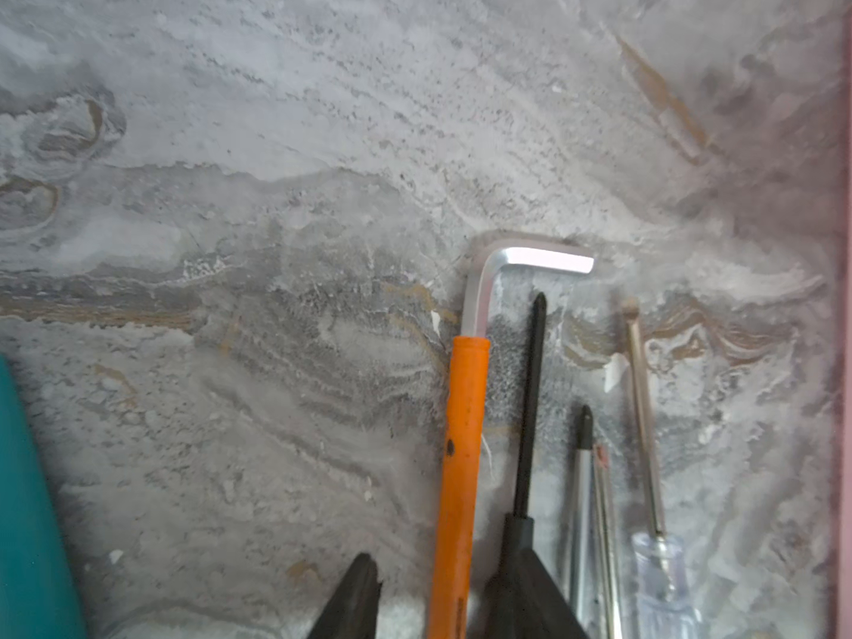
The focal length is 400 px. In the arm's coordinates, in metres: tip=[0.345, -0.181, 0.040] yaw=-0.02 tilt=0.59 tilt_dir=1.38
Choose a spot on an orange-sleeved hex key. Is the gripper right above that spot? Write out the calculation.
Orange-sleeved hex key: pixel (462, 460)
Going straight down, the gripper lands at: (431, 542)
Gap right in the picture ≈ 0.009 m
Gap up in the picture ≈ 0.022 m
Picture right, in the arm's axes = (cos(yaw), sin(yaw)) = (cos(-0.02), sin(-0.02)) = (1.000, -0.020)
Picture up, in the arm's axes = (-sin(yaw), cos(yaw)) = (0.020, 1.000)
Move = gap right × picture right + gap up × picture up = 0.009 × (1.000, -0.020) + 0.022 × (0.020, 1.000) = (0.009, 0.022) m
Target = tip + move = (0.345, -0.181) + (0.009, 0.022) = (0.354, -0.159) m
Distance to move = √(0.009² + 0.022²) = 0.024 m
Lined up (within 0.02 m)? 0.024 ≥ 0.02, so no
